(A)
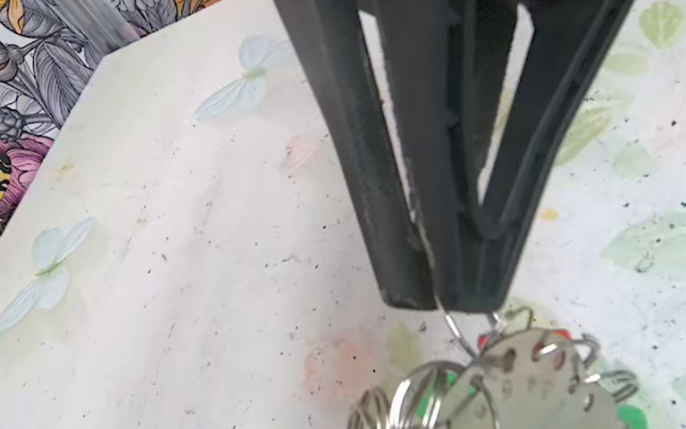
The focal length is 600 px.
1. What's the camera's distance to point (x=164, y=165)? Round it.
0.53 m
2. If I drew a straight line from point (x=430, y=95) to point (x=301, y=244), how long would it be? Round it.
0.29 m
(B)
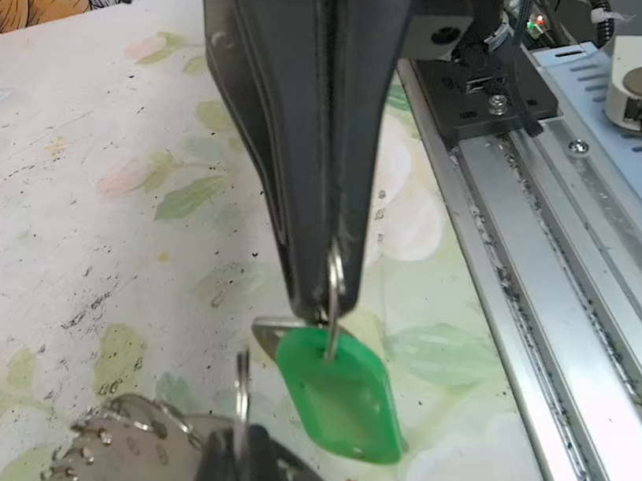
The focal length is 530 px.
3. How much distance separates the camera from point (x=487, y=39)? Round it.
0.38 m
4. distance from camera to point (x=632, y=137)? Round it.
0.33 m
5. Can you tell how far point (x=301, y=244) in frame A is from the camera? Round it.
0.38 m
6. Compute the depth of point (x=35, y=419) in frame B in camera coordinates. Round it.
0.27 m
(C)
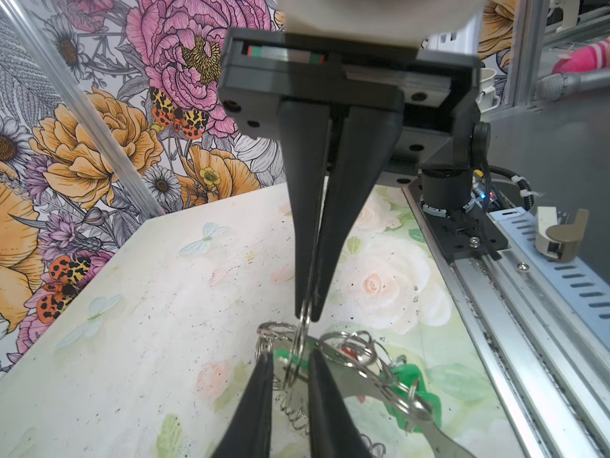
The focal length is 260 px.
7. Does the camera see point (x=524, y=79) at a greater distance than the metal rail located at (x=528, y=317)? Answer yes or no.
yes
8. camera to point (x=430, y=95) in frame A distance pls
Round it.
0.10 m
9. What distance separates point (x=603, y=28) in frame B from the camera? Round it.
0.39 m
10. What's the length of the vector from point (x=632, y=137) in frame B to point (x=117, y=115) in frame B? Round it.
0.37 m
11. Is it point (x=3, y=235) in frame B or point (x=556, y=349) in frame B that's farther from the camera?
point (x=3, y=235) in frame B
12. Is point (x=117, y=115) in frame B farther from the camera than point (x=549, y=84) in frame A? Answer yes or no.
yes
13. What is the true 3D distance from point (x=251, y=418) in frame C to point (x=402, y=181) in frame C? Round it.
0.13 m
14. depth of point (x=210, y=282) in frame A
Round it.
0.41 m
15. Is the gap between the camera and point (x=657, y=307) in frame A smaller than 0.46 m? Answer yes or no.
yes
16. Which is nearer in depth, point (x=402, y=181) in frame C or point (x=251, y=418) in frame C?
point (x=251, y=418) in frame C
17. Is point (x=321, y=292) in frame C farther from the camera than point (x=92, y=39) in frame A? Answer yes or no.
no
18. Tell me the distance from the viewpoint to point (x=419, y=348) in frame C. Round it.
0.27 m
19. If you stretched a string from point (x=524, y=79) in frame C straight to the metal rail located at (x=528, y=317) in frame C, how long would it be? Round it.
0.52 m
